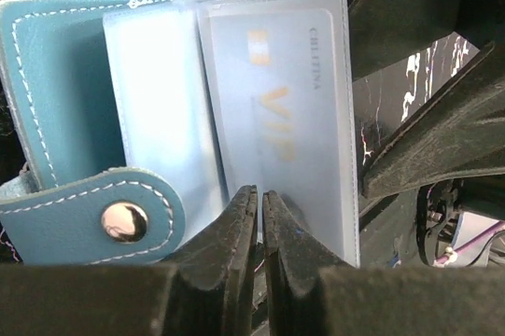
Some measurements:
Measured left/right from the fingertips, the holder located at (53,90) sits 52 millimeters to the left.
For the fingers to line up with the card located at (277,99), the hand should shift 7 millimeters to the right.
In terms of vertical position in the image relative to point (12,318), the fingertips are further up.
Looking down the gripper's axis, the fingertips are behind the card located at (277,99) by 15 millimeters.
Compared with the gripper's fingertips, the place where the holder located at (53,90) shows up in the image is higher.
